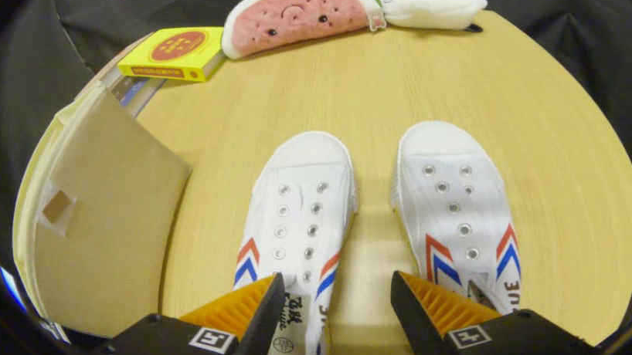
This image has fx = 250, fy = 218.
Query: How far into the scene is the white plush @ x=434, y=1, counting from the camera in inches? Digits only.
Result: 10.2
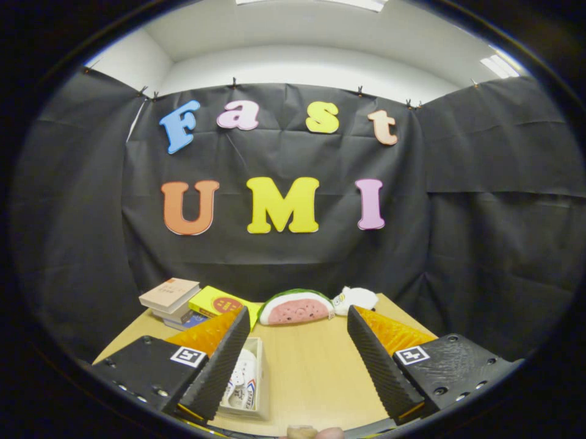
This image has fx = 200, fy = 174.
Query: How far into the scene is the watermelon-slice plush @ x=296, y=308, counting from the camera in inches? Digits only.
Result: 25.6
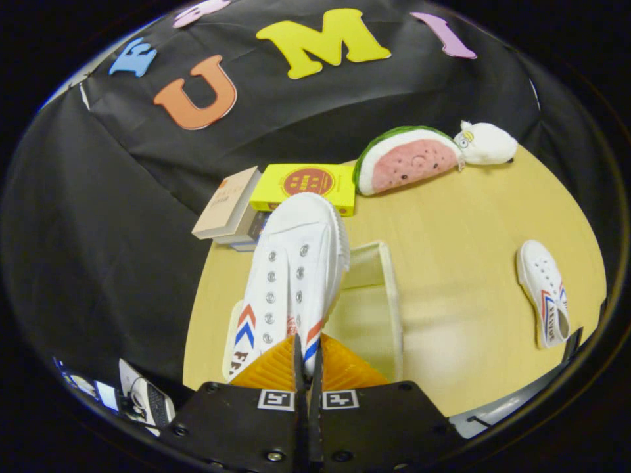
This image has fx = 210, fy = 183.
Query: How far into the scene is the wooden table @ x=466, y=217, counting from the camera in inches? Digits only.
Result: 14.6
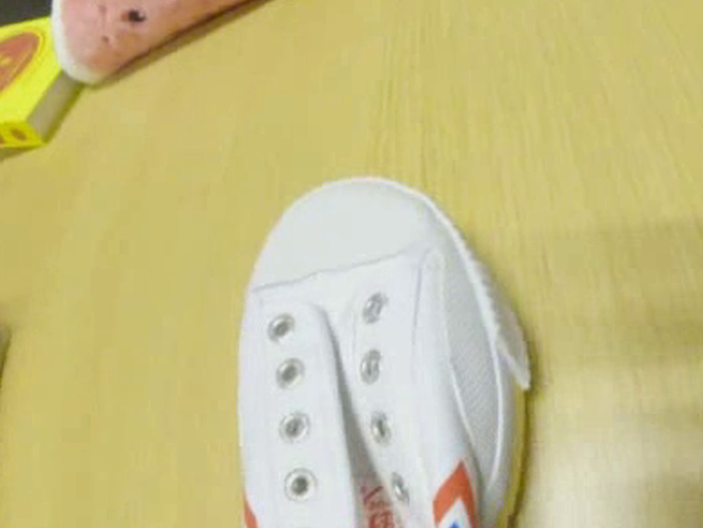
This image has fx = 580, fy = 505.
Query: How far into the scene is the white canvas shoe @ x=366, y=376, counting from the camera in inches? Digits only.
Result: 6.0
